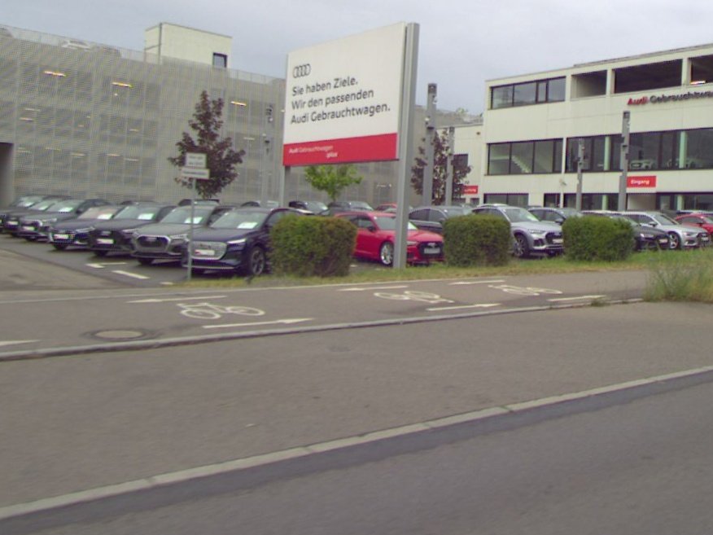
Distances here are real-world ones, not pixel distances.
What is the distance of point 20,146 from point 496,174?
34724 millimetres

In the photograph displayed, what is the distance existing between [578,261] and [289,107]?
10.6m

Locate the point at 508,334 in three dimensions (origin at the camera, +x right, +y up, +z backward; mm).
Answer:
(1838, -770, -9675)

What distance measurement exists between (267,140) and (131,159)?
24.9m

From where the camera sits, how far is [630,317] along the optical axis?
1110 cm

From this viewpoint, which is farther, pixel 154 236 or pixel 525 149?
pixel 525 149

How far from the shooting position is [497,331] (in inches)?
386

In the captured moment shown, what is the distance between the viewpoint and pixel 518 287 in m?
13.9

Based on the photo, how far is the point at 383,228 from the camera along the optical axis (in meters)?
23.2

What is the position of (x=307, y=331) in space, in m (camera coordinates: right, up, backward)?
(-0.54, -0.69, -9.29)

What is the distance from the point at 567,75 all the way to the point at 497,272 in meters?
45.8

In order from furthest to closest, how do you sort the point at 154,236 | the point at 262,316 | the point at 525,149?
the point at 525,149 → the point at 154,236 → the point at 262,316

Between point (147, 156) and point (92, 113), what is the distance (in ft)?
15.9

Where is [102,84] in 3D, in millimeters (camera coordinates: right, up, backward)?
(-18073, 12730, -59025)

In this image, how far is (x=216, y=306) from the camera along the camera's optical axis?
10651 millimetres

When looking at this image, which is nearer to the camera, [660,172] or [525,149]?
[660,172]

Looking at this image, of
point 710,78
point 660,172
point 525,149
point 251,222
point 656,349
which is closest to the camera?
point 656,349

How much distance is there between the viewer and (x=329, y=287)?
13.1 m

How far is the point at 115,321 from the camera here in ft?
30.7

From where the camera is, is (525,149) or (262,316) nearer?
(262,316)

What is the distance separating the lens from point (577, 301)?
12248 millimetres

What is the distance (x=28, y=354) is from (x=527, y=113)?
57502mm

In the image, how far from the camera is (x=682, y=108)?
50.5m
